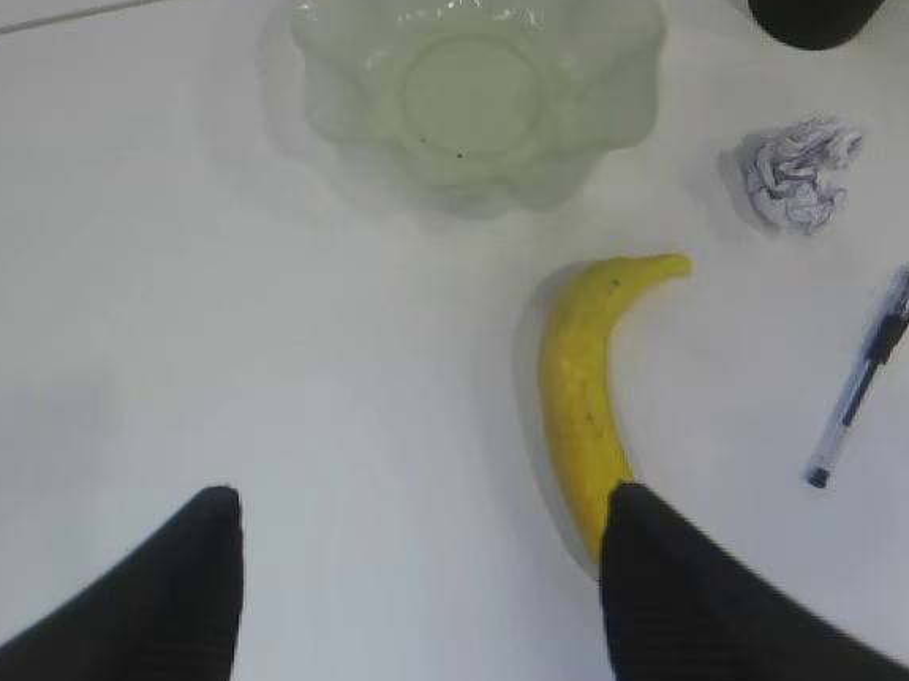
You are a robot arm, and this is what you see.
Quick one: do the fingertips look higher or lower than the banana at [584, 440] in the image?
Lower.
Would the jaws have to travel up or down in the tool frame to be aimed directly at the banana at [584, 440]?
Down.
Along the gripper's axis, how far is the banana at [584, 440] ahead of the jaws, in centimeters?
25.2 cm.
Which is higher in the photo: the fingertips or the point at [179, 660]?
The fingertips.
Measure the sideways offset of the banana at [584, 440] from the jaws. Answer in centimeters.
8.7 cm right.
